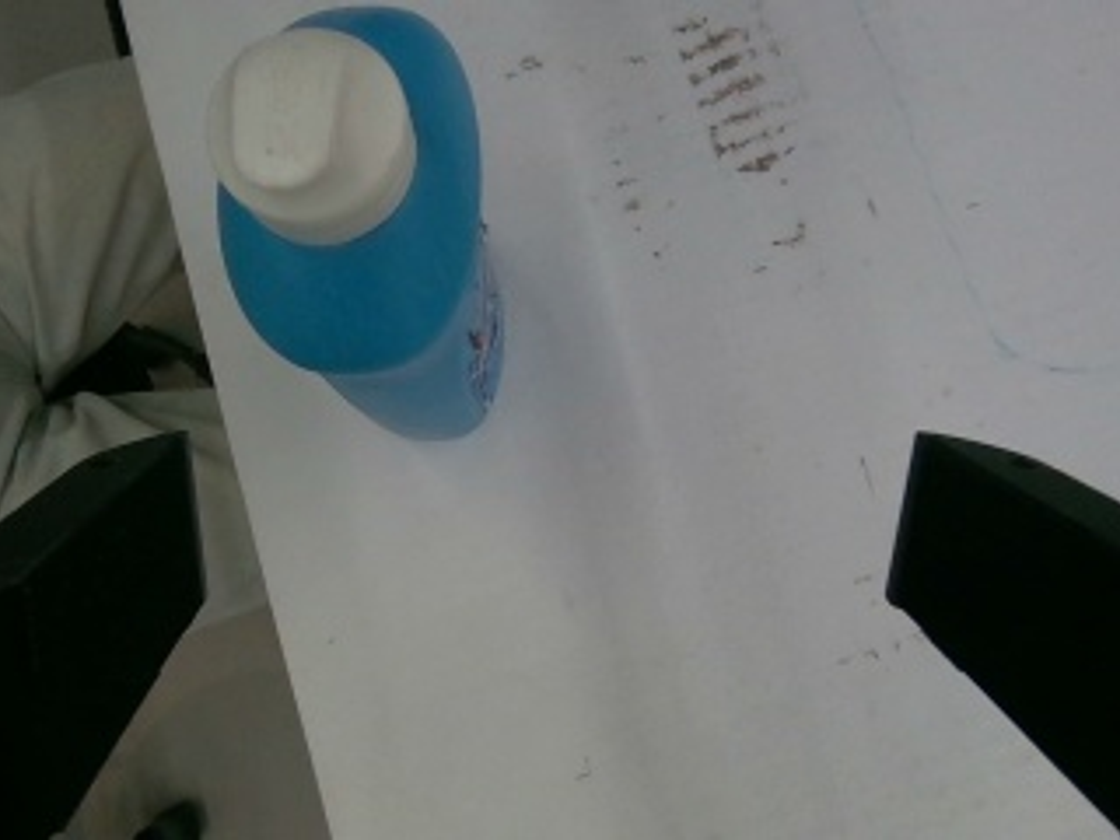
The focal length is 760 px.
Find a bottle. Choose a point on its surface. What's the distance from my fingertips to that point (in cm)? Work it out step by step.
Where the fingertips would meet: at (535, 463), depth ≈ 11.2 cm
Bottle: at (344, 148), depth ≈ 11.4 cm
Ahead = object depth - fingertip depth = 11.4 - 11.2 = 0.2 cm
Right of the fingertips ≈ -2.8 cm
Down from the fingertips ≈ -4.7 cm
Straight-line distance = sqrt(ahead^2 + right^2 + down^2) = sqrt(0.2^2 + (-2.8)^2 + (-4.7)^2) = 5.5 cm
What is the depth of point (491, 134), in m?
0.315
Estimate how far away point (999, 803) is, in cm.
27.6
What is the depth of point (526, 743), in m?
0.289
